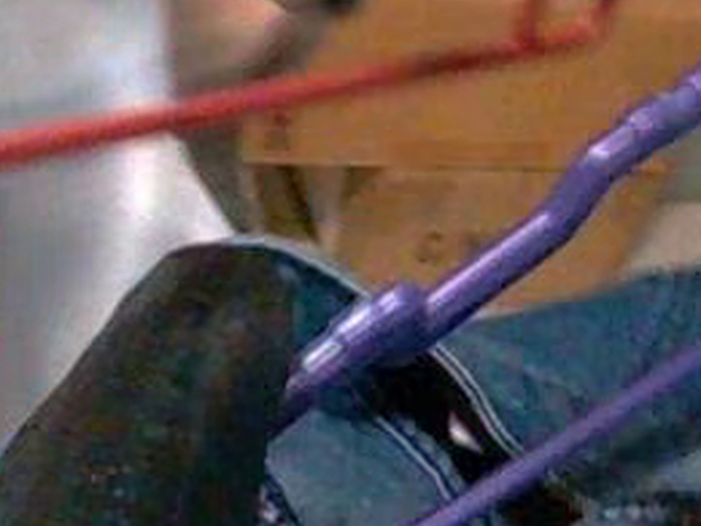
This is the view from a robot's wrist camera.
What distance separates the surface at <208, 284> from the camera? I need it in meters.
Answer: 0.087 meters or so.
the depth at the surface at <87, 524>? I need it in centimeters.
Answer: Roughly 6.5 centimeters from the viewpoint.
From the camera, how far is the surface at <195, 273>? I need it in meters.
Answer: I'd estimate 0.089 meters.
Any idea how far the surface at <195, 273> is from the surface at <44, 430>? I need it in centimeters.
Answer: My estimate is 2.1 centimeters.
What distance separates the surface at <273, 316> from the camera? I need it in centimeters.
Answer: Maybe 9.2 centimeters.
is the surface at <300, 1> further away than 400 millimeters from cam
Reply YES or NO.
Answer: NO.
